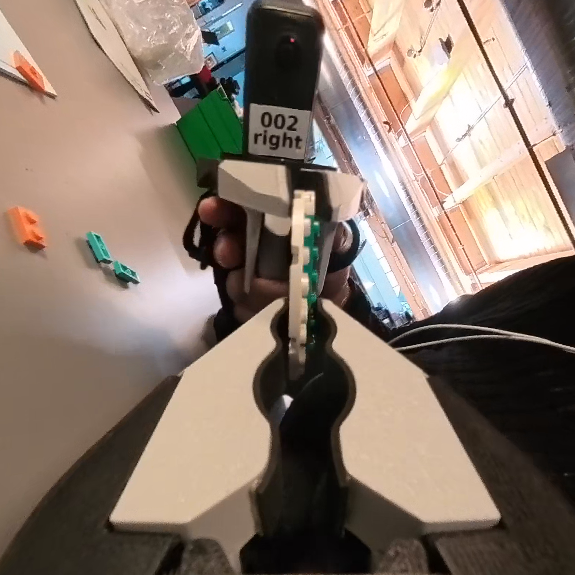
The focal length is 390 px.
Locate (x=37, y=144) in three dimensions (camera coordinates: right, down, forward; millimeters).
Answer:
(-126, -69, 220)

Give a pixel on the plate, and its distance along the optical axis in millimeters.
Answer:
(301, 274), 120 millimeters

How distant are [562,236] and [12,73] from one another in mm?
4957

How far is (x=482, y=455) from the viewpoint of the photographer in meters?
0.069

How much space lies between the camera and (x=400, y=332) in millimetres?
357

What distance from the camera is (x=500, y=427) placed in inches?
7.36

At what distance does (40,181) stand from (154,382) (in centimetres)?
10.9

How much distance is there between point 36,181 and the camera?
0.196m

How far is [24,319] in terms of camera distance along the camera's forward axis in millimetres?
137

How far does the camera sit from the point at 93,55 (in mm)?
447

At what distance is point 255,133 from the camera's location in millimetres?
272

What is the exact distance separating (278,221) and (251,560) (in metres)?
0.184

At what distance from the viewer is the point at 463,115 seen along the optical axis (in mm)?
5000

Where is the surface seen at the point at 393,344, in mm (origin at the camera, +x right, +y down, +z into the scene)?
(88, 49, 310)
